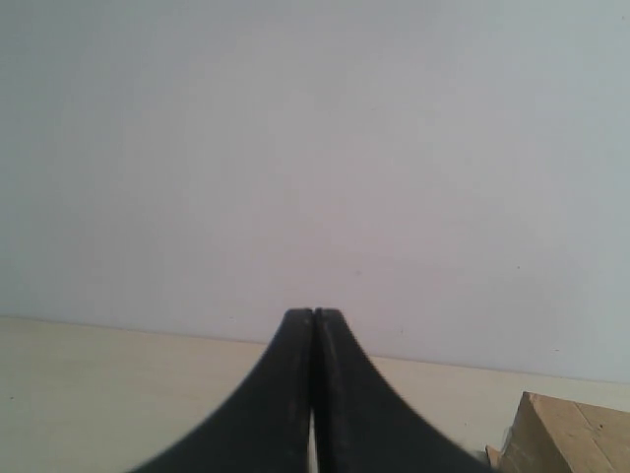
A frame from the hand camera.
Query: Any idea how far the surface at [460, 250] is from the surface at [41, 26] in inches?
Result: 24.5 inches
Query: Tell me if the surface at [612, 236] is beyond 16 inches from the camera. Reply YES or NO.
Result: YES
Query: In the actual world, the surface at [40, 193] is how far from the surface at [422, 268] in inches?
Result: 21.1 inches
